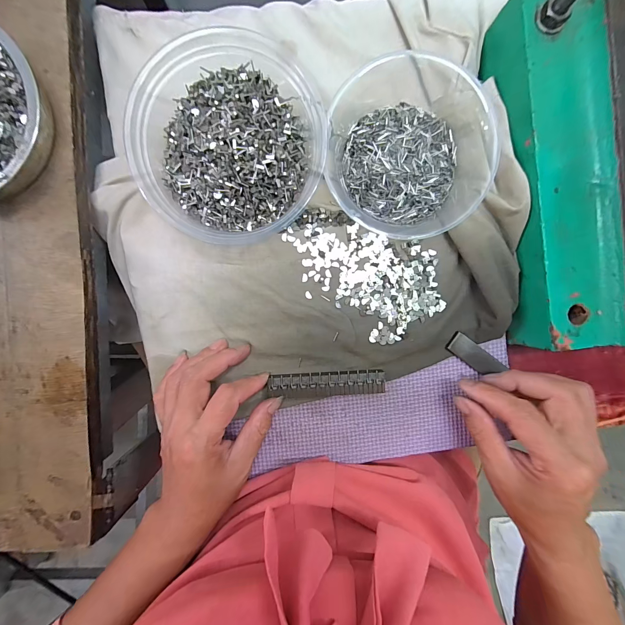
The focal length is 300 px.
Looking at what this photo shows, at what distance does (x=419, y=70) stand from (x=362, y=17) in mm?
65

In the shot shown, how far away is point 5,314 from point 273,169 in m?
0.222

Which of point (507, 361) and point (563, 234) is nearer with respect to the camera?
point (563, 234)

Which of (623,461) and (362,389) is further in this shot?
(623,461)

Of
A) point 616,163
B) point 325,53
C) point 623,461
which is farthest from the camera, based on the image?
point 623,461

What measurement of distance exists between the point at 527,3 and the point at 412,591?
0.381 m

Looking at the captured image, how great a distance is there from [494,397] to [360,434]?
11.1 cm

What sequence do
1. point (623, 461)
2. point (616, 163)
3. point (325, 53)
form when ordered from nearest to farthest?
point (616, 163) < point (325, 53) < point (623, 461)

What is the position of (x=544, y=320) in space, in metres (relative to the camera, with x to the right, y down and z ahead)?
(0.170, 0.006, 0.218)

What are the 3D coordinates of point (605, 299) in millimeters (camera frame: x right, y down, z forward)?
(206, -9, 209)

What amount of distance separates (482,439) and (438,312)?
0.101 metres

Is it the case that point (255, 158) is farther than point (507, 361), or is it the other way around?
point (507, 361)

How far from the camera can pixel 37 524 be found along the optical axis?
0.228 m

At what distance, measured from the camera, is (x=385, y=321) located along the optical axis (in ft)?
0.829

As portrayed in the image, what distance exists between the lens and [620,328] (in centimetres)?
20.6

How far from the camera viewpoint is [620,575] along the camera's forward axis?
1.017 metres

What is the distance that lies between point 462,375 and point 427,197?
15.3cm

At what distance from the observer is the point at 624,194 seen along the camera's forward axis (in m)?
0.199

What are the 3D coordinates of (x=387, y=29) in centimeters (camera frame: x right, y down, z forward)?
(6.3, -23.9, 25.1)

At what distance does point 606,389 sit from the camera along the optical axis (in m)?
0.274

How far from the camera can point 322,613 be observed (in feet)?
0.538

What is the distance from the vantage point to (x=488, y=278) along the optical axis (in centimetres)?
23.0

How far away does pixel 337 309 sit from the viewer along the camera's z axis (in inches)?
9.91
